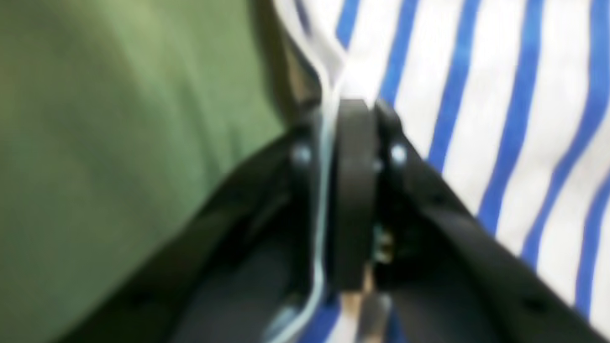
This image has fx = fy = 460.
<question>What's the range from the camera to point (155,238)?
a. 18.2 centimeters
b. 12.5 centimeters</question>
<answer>b.</answer>
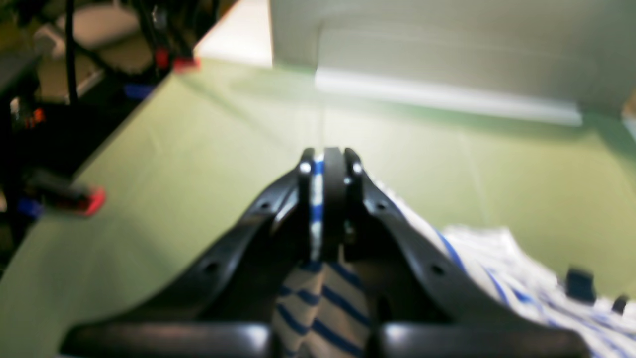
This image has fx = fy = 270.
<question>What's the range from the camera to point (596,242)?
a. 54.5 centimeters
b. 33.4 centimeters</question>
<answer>b.</answer>
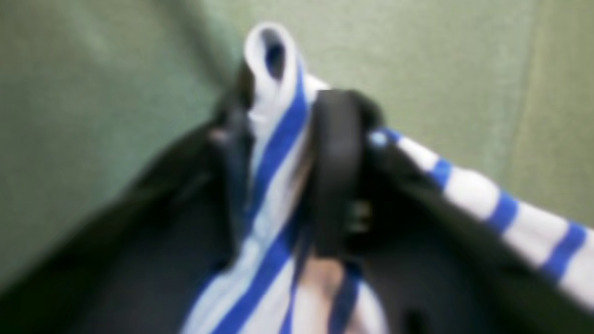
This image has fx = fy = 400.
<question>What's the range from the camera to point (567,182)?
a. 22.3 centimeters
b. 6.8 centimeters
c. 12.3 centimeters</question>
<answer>c.</answer>
